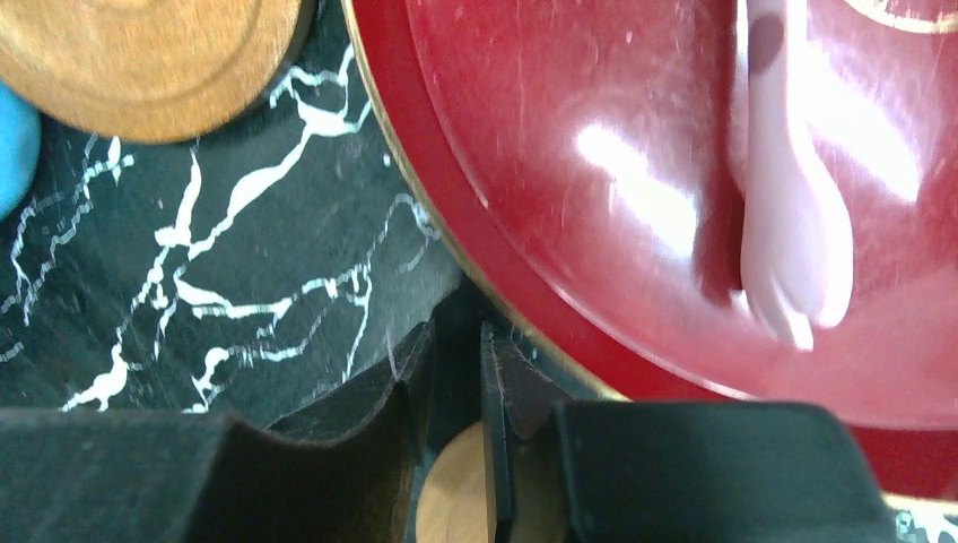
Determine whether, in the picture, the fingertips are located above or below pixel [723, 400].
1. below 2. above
2
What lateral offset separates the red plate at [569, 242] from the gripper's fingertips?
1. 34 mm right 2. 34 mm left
1
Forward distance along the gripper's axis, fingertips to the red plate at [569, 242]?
16 mm
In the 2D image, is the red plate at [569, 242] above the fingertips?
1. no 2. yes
2
